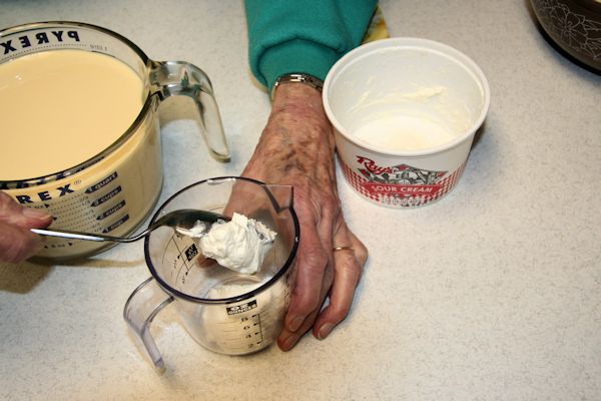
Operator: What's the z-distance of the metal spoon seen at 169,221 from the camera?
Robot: The metal spoon seen at 169,221 sits 59.5 centimeters from the camera.
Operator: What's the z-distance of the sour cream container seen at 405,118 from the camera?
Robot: The sour cream container seen at 405,118 sits 74.5 centimeters from the camera.
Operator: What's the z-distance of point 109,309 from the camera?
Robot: Point 109,309 sits 66.3 centimeters from the camera.
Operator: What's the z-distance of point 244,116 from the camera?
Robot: Point 244,116 sits 77.6 centimeters from the camera.
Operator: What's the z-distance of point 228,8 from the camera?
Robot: Point 228,8 sits 86.5 centimeters from the camera.
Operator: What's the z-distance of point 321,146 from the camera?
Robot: Point 321,146 sits 71.1 centimeters from the camera.
